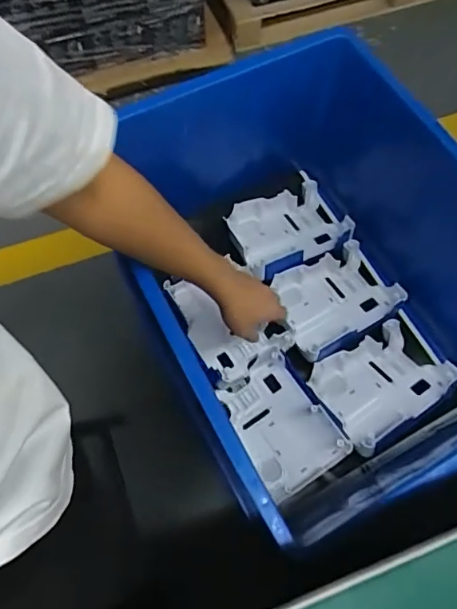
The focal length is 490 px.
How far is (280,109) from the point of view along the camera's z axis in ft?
2.67

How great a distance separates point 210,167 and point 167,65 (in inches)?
25.32

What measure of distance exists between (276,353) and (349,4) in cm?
136.3

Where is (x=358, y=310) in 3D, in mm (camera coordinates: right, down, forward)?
(217, 11, 817)

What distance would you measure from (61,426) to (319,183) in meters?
0.66

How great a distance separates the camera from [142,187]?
437 mm

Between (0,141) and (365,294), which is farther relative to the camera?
(365,294)

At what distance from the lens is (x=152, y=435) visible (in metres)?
1.00

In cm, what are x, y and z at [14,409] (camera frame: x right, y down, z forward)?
(-19.1, 9.4, 43.1)

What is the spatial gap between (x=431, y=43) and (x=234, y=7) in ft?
2.37

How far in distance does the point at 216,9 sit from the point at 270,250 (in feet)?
2.83

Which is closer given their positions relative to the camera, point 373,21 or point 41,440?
point 41,440

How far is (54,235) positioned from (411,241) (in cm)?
82.3

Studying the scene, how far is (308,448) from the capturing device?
710mm

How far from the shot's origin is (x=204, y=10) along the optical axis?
128.7cm

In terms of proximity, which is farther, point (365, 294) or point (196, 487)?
point (196, 487)

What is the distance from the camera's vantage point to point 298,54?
0.69 metres

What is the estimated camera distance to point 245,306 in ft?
1.83

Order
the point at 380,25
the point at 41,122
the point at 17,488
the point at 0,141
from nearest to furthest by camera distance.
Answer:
the point at 0,141 < the point at 41,122 < the point at 17,488 < the point at 380,25

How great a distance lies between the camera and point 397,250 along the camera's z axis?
0.88m

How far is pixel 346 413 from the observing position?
0.74m

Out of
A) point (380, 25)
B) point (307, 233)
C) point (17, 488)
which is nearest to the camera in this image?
point (17, 488)

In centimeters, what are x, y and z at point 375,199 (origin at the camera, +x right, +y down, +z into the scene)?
(26.1, -18.7, 86.1)
